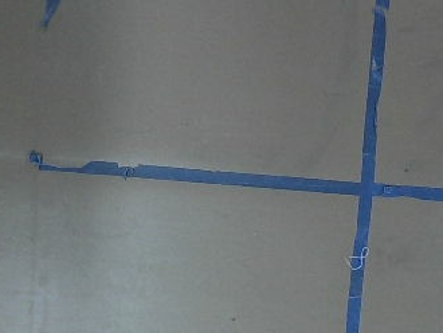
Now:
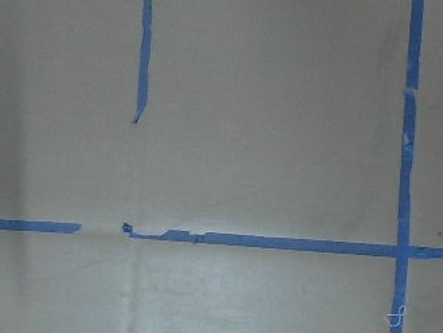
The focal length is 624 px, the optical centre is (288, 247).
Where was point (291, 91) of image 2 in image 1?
[244, 1]
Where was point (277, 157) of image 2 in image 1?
[225, 78]
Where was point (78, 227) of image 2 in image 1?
out of view
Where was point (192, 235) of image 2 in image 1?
[122, 168]
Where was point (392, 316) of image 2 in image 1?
[354, 258]
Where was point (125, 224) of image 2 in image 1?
[33, 153]
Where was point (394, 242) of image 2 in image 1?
[357, 179]
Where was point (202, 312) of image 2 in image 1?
[134, 257]
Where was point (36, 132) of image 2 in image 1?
out of view
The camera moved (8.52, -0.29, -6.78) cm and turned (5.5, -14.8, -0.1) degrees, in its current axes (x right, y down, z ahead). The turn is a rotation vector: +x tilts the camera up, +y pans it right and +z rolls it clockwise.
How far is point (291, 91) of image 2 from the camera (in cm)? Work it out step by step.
Same point in image 1: (244, 1)
Lens distortion: small
Corrected for the turn = (244, 1) rotated by (-5.5, 14.8, 0.1) degrees = (406, 65)
Shift in x = 406 − 291 = 115 px
Pixels from centre = 406 − 288 = 118 px
Depth = (focal length × move right − pixels from centre × move ahead) ÷ shift = (624 × 8.52 − 118 × (-6.78)) ÷ 115 = (5316.48 − (-800.04)) ÷ 115 = 6116.52 ÷ 115 = 53.2 cm
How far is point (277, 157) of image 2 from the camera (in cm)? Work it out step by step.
Same point in image 1: (225, 78)
Lens distortion: small
Corrected for the turn = (225, 78) rotated by (-5.5, 14.8, 0.1) degrees = (387, 140)
Shift in x = 387 − 277 = 110 px
Pixels from centre = 387 − 288 = 99 px
Depth = (focal length × move right − pixels from centre × move ahead) ÷ shift = (624 × 8.52 − 99 × (-6.78)) ÷ 110 = (5316.48 − (-671.22)) ÷ 110 = 5987.7 ÷ 110 = 54.4 cm
